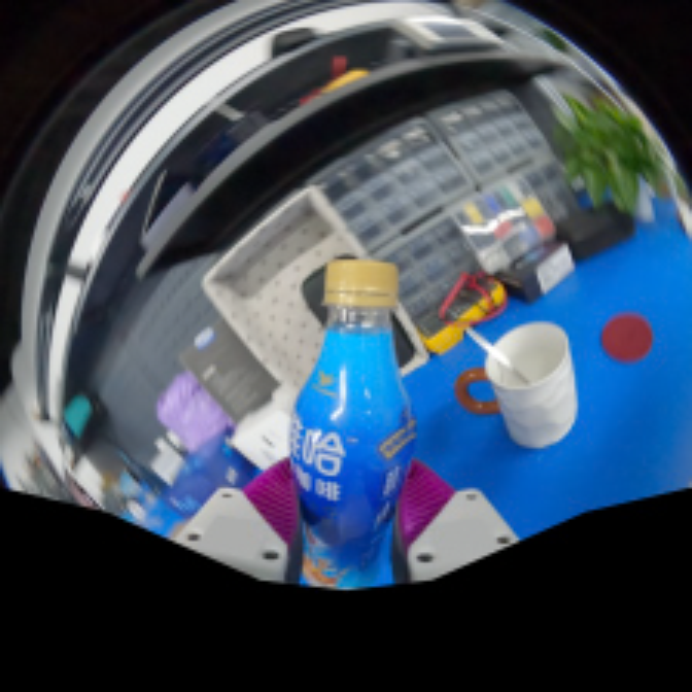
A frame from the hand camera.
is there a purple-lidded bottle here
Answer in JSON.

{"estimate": false}

Where in the image do you see a blue drink bottle, and how far from the camera (in inches)? Answer in JSON.

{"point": [350, 434], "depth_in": 3}

